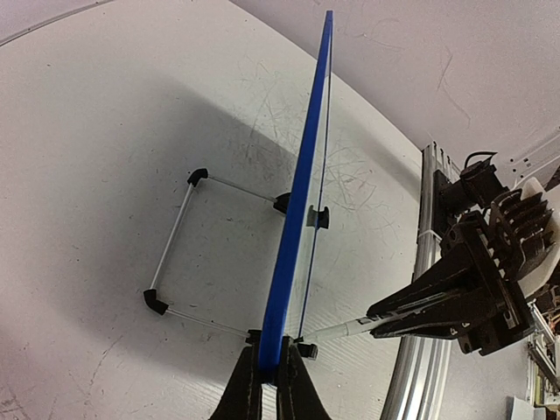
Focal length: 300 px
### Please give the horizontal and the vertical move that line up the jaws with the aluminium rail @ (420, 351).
Right 0.202 m, then down 0.242 m.

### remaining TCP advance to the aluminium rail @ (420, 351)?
Approximately 0.160 m.

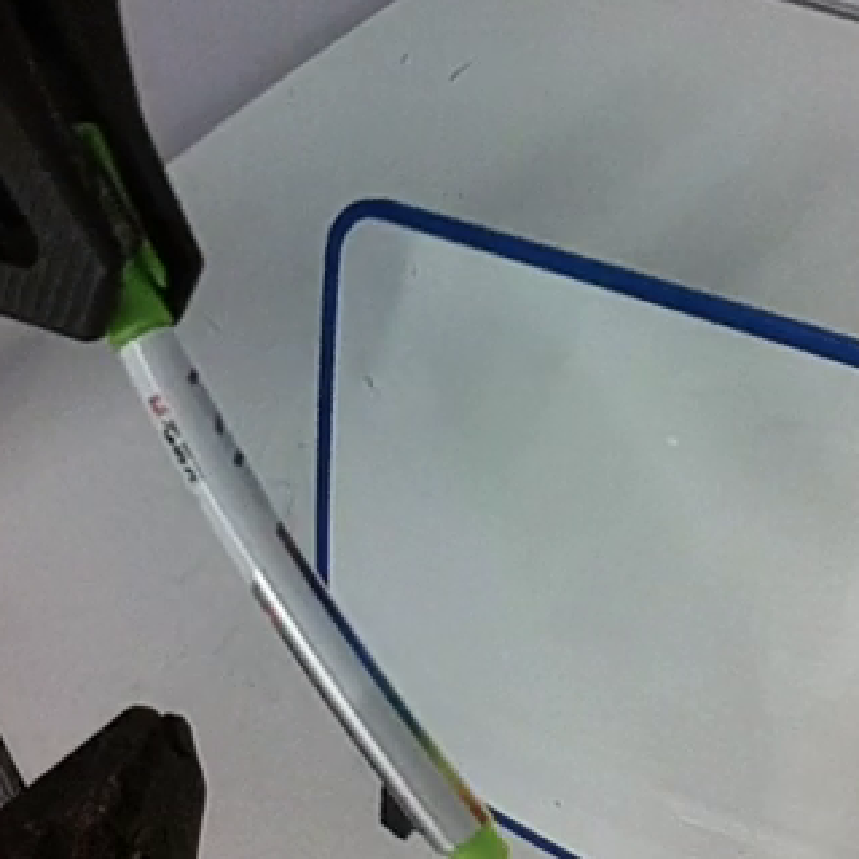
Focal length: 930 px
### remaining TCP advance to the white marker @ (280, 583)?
Approximately 0.035 m.

